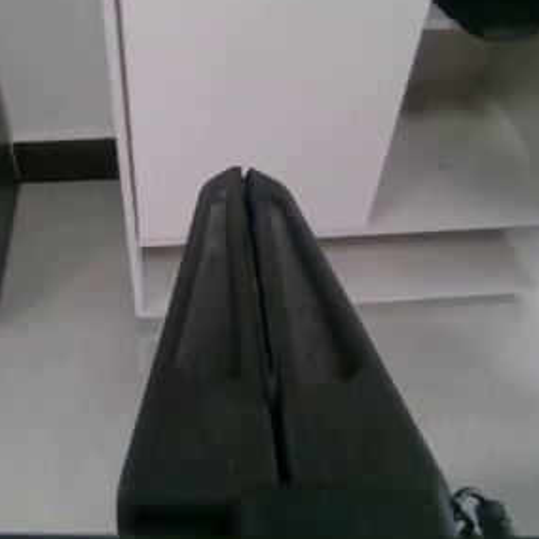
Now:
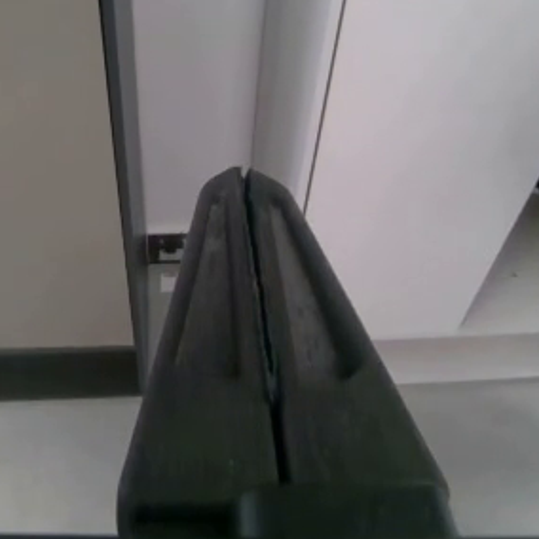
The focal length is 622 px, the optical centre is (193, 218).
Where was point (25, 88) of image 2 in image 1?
out of view
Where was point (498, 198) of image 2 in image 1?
[385, 15]
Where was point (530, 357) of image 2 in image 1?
[470, 274]
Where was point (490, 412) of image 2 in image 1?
[419, 340]
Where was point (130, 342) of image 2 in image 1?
out of view
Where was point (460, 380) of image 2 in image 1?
[383, 304]
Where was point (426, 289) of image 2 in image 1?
[314, 166]
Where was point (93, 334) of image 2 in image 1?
out of view
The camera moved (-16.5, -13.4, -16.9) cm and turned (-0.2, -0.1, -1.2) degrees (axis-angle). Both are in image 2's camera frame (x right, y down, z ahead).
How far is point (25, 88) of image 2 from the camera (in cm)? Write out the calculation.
Match in image 1: out of view, so can't triangulate
Depth ≈ 49.2 cm
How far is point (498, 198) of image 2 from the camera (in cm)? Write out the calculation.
Match in image 1: (385, 15)
Lens distortion: small
Corrected for the turn = (385, 15) rotated by (0.2, 0.1, 1.2) degrees = (391, 17)
Shift in y = 17 − 198 = -181 px
Pixels from centre = 17 − 218 = -201 px
Depth = (focal length × move down − pixels from centre × move ahead) / shift = (622 × (-13.4) − (-201) × (-16.9)) / (-181) = (-8334.8 − 3396.9) / (-181) = -11731.7 / (-181) = 64.8 cm
